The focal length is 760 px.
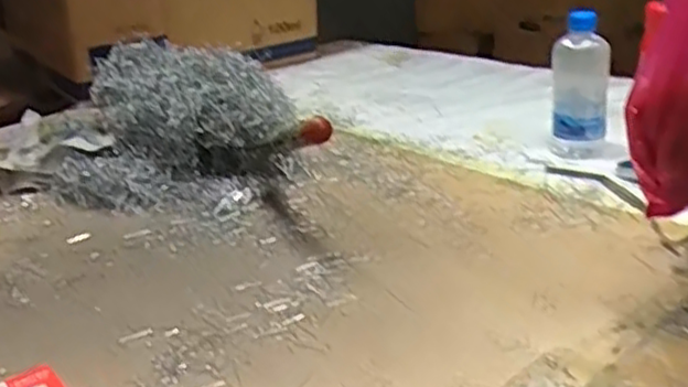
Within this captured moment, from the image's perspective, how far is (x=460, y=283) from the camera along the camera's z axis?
70.1cm

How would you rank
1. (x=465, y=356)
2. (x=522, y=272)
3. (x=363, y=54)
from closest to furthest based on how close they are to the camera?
(x=465, y=356) < (x=522, y=272) < (x=363, y=54)

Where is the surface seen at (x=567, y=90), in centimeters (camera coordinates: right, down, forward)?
(27.2, -12.5, 93.4)

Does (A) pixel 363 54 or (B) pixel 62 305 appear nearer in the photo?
(B) pixel 62 305

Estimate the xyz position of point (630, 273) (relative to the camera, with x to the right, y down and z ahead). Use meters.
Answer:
(0.259, 0.073, 0.699)

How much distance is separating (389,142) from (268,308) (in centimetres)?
42.8

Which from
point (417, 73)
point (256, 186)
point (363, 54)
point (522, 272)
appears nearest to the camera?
point (522, 272)

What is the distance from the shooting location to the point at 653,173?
593 millimetres

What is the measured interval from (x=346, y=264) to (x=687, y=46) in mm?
358

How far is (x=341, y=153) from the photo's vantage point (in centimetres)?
100.5

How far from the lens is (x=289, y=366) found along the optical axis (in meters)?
0.601

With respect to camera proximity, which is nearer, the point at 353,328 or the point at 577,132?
the point at 353,328

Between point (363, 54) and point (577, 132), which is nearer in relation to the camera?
point (577, 132)

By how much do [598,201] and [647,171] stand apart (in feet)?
0.801

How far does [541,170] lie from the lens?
0.915m

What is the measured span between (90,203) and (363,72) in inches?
25.55

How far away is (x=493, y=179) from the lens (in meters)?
0.900

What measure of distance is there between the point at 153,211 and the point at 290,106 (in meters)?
0.231

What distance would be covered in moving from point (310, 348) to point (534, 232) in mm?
289

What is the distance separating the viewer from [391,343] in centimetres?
62.5

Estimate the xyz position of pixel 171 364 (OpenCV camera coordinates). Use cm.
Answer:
(-13.9, 13.8, 61.3)

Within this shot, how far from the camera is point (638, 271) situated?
2.303 feet

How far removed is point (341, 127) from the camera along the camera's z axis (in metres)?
1.107
